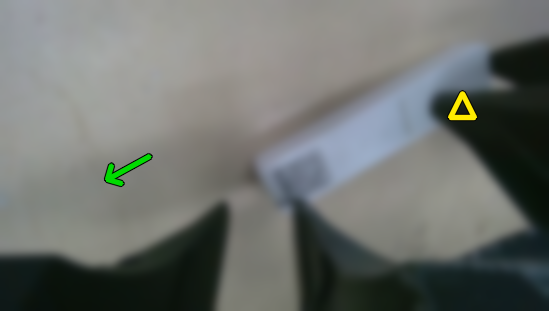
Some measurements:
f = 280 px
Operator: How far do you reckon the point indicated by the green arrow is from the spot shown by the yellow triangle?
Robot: 18.6 centimeters
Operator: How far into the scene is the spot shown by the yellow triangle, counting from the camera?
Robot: 13.7 centimeters
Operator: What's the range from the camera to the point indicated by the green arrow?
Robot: 14.6 centimeters
